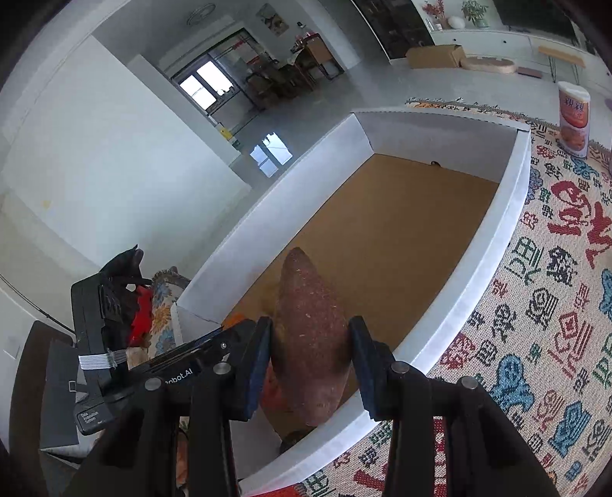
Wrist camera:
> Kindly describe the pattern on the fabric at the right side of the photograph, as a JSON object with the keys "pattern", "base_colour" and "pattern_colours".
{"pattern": "character-like symbols and decorative motifs", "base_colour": "beige", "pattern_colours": ["red", "blue", "green", "black"]}
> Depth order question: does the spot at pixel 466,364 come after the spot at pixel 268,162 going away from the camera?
no
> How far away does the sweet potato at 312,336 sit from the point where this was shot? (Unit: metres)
0.098
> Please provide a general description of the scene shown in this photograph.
The photograph shows an indoor living space seen at a tilt, with a black robotic gripper in the foreground holding an elongated, reddish-brown root vegetable. Beneath it is a large open box with white sides and a brown base, resting on a surface covered by a patterned fabric. A glossy floor, some furniture and a bright window are visible in the background.
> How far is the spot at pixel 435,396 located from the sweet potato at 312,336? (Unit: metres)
0.057
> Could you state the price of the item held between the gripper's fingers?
The price of the item cannot be determined from the photograph.
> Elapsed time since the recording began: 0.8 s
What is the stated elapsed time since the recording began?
0.8 seconds.
